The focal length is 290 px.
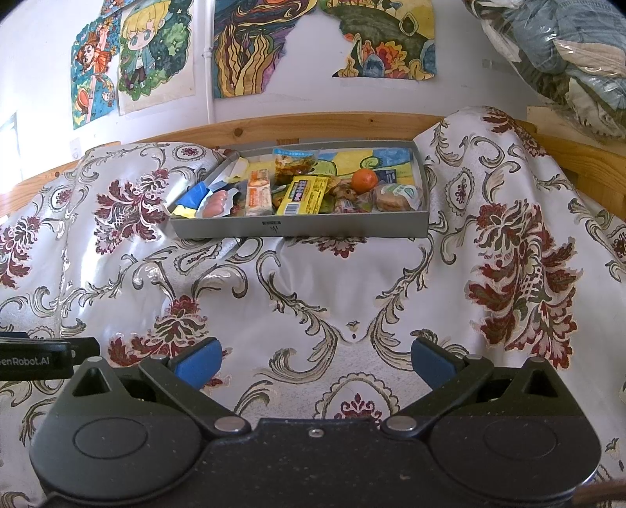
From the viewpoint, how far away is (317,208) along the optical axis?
35.7cm

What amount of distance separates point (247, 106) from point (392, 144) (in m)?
0.36

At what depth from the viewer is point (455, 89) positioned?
1.740 feet

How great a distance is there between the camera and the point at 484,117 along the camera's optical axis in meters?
0.37

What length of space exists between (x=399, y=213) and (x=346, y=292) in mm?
102

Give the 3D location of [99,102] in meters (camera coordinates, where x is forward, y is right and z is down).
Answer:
(0.591, -0.661, -0.509)

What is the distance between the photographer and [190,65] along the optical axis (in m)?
0.55

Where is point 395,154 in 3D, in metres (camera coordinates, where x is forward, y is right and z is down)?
(0.479, 0.139, -0.203)

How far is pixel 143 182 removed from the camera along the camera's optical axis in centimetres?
44.6

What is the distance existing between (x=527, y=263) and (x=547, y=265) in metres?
0.03

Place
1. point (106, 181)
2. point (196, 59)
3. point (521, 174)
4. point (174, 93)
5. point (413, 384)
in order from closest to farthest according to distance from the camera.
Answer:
point (413, 384) → point (521, 174) → point (106, 181) → point (196, 59) → point (174, 93)

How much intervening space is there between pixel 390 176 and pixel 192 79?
0.56 metres

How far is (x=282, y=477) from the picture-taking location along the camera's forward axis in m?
0.04

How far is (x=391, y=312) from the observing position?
28.2cm

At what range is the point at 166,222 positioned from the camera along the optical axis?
422 millimetres

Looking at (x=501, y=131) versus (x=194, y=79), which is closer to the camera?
(x=501, y=131)

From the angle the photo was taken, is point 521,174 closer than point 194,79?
Yes

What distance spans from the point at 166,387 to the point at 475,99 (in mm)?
760

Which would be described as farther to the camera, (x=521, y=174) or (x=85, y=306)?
(x=85, y=306)

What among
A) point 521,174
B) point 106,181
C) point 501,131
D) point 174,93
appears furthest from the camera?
point 174,93

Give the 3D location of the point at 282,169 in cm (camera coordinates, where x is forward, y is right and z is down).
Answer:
(40.4, -5.0, -14.6)

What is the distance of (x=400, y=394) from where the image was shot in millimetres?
200
